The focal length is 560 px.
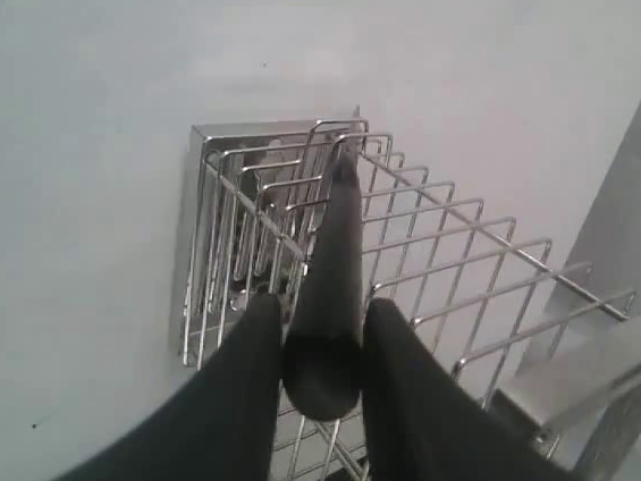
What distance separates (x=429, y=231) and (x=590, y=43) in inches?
7.42

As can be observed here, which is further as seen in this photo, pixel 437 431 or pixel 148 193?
pixel 148 193

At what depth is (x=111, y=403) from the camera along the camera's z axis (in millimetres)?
336

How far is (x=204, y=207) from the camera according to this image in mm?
303

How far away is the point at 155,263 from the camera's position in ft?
1.000

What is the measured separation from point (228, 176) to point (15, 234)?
0.101 meters

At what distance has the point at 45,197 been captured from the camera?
0.256m

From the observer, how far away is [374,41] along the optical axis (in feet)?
1.026

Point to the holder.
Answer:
(423,266)

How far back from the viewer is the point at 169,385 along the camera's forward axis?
1.159 ft

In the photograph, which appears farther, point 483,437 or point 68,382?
point 68,382

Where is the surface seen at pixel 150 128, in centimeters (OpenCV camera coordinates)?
(-8.1, -5.3, 26.7)

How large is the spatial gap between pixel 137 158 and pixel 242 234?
7.5cm

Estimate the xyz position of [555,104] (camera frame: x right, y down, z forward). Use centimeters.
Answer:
(18.4, -10.7, 43.5)

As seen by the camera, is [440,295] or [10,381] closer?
[10,381]

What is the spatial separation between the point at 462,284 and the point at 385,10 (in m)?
0.279

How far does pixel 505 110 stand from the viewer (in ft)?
1.327

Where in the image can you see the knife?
(330, 312)

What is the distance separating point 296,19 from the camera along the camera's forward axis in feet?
0.920
